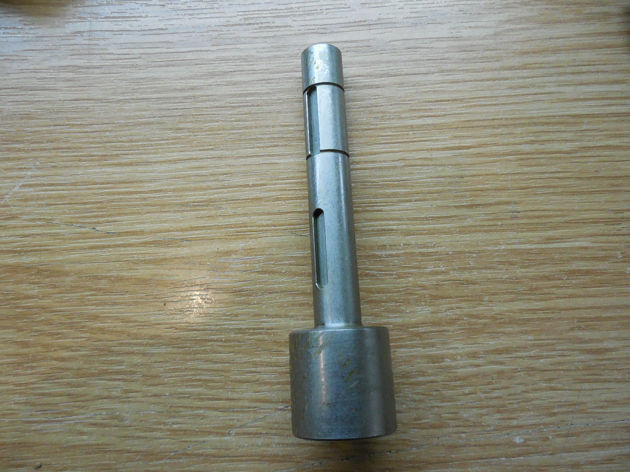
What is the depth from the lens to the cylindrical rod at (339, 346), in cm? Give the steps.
Edge pixels: (329, 44), (344, 439)
Real size parallel to the image plane ≈ 18.3 cm
Size in the image = √((344 - 329)² + (439 - 44)²) = 395 px
Focal length ≈ 450 px
Distance from the camera = focal length · real size / size in the image = 450 · 18.3 / 395 = 20.8 cm
